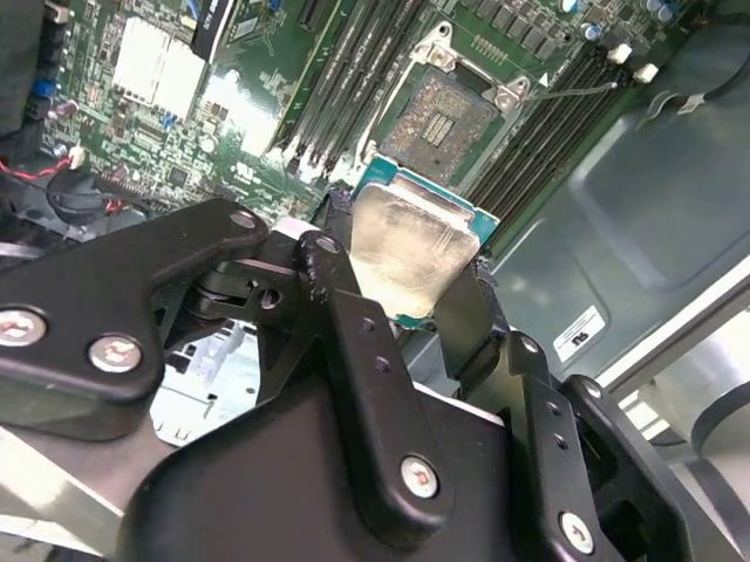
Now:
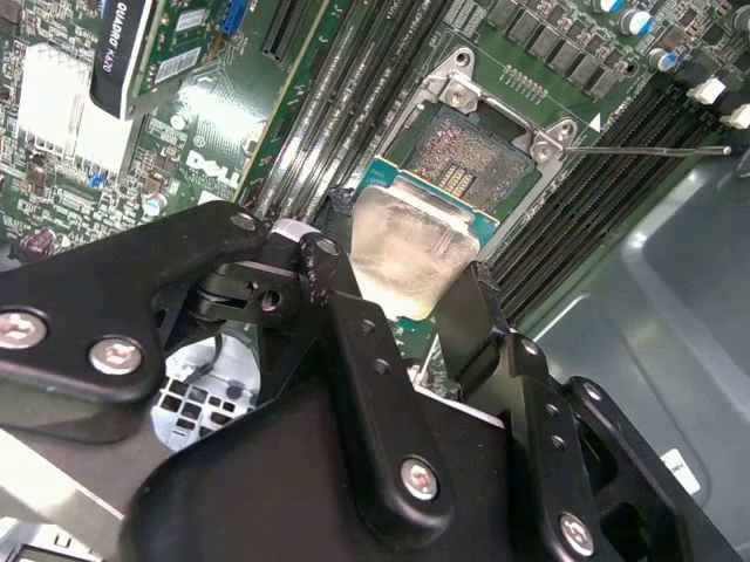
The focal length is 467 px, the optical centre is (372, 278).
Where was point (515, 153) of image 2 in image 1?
[483, 103]
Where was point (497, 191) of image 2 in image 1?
[471, 133]
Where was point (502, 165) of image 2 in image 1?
[474, 113]
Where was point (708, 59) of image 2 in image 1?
[622, 30]
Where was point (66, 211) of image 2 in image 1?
[139, 150]
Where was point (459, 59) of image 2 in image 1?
[441, 30]
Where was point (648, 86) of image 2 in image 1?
[581, 51]
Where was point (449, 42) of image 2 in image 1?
[434, 18]
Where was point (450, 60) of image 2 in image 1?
[435, 31]
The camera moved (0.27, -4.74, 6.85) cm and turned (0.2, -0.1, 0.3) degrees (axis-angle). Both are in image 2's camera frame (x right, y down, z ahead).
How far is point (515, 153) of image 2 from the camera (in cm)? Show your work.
In image 1: (483, 103)
Lens distortion: small
With the camera's turn undone = (483, 103) rotated by (-0.2, 0.1, -0.3) degrees = (483, 104)
Shift in y = 104 - 153 = -49 px
Pixels from centre = 104 - 278 = -174 px
Depth = (focal length × move down - pixels from centre × move ahead) / shift = (467 × (-4.74) - (-174) × 6.85) / (-49) = (-2213.58 - (-1191.9)) / (-49) = -1021.68 / (-49) = 20.9 cm
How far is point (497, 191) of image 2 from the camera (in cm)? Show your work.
In image 1: (471, 133)
Lens distortion: small
With the camera's turn undone = (471, 133) rotated by (-0.2, 0.1, -0.3) degrees = (471, 134)
Shift in y = 134 - 191 = -57 px
Pixels from centre = 134 - 278 = -144 px
Depth = (focal length × move down - pixels from centre × move ahead) / shift = (467 × (-4.74) - (-144) × 6.85) / (-57) = (-2213.58 - (-986.4)) / (-57) = -1227.18 / (-57) = 21.5 cm
